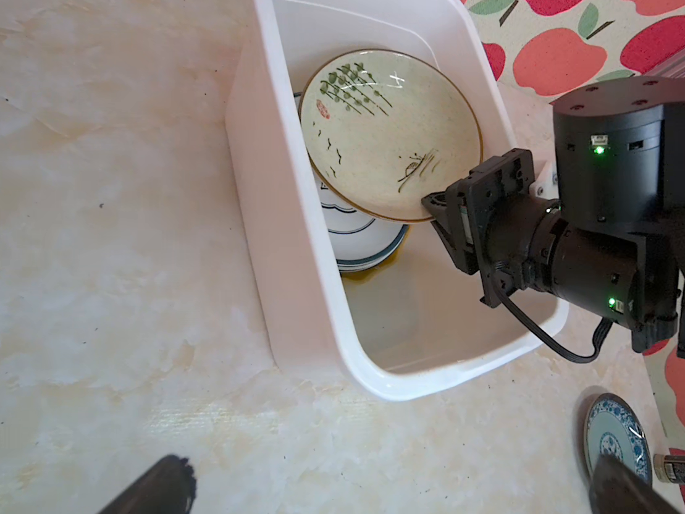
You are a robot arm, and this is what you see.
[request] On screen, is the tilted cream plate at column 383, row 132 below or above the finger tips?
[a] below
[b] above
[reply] [b] above
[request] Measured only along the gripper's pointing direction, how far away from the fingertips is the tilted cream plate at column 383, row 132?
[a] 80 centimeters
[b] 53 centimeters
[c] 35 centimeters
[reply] [c] 35 centimeters
